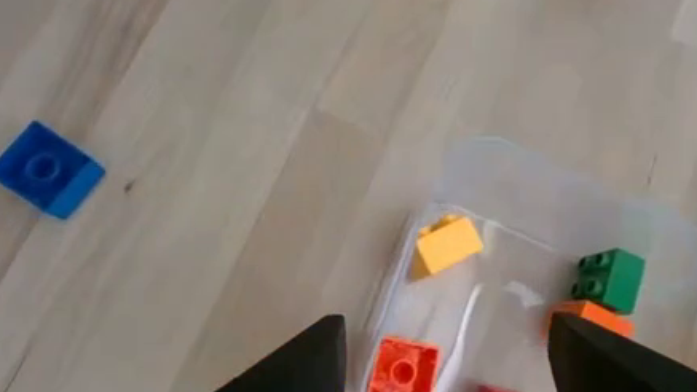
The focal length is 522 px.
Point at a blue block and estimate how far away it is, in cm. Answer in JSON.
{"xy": [45, 168], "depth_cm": 23.8}
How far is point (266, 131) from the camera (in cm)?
28.3
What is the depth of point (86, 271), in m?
0.256
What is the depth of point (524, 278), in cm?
30.7
